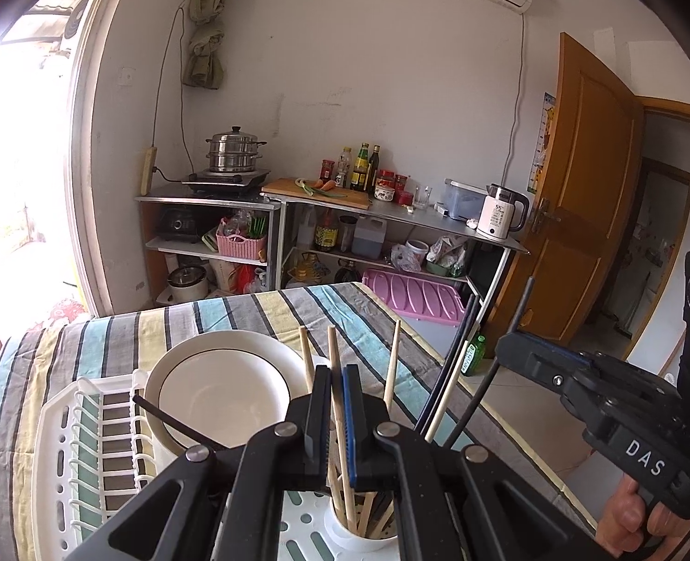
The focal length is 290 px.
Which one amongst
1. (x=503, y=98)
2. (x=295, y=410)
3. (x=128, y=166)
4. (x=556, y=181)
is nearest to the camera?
(x=295, y=410)

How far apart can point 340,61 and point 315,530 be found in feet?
5.67

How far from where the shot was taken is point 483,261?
1448mm

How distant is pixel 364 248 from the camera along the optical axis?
4.922 feet

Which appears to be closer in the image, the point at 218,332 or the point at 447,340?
the point at 218,332

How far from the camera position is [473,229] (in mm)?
1220

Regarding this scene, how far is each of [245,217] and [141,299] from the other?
2.518ft

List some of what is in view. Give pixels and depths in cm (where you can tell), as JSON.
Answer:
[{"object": "white plate", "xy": [217, 388], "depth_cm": 23.7}, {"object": "wooden chopstick", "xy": [334, 361]}, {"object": "white utensil cup", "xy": [342, 530], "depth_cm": 13.9}, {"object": "white drying rack", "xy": [59, 444]}]

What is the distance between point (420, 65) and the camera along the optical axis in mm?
1167

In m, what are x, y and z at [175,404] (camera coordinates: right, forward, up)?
(-0.148, 0.198, -0.105)

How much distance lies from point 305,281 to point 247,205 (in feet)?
1.75

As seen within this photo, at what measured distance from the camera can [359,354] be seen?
404mm

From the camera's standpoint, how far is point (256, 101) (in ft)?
4.25

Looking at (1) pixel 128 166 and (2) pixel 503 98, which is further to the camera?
(2) pixel 503 98

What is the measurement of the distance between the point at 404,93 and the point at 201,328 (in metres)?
1.48

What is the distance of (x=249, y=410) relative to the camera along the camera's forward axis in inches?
9.02

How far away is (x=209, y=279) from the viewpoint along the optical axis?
146.1 cm

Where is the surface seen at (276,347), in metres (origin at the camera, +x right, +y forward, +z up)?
(-0.068, 0.270, -0.066)
